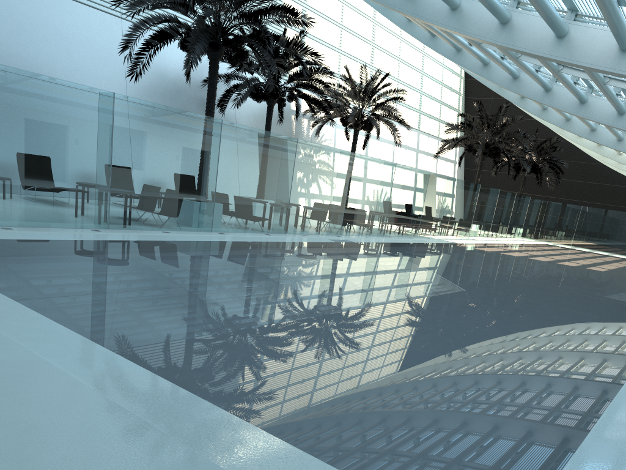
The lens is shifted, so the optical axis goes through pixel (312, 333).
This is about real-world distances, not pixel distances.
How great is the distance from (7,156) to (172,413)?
798 cm

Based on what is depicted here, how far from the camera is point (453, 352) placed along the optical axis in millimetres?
6063

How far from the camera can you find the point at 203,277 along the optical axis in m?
8.03

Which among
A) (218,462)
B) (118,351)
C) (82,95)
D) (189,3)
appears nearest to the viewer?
(218,462)

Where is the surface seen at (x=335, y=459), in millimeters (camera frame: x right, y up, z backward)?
(142, -774, -3304)

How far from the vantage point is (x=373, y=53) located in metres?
29.3

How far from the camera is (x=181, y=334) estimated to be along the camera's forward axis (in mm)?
5235

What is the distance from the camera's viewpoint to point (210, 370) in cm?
443

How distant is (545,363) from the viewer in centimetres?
620

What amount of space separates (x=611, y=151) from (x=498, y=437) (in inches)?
962

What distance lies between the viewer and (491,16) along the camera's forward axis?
8.66 m

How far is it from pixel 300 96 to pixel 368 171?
13.6 feet

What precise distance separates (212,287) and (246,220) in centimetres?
712

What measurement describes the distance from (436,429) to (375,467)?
871 millimetres

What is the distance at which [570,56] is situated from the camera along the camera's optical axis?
806 cm

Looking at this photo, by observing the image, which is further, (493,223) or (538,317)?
(493,223)

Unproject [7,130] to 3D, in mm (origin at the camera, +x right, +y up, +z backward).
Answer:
(-5210, 3464, -9076)

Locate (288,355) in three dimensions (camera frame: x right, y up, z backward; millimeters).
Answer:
(-231, -206, -5093)

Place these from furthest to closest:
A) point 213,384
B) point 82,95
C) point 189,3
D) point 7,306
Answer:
point 189,3 > point 82,95 > point 7,306 > point 213,384

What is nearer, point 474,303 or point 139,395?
point 139,395

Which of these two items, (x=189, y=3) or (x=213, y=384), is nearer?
(x=213, y=384)

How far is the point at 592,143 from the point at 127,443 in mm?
26540

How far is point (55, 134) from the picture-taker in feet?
31.9
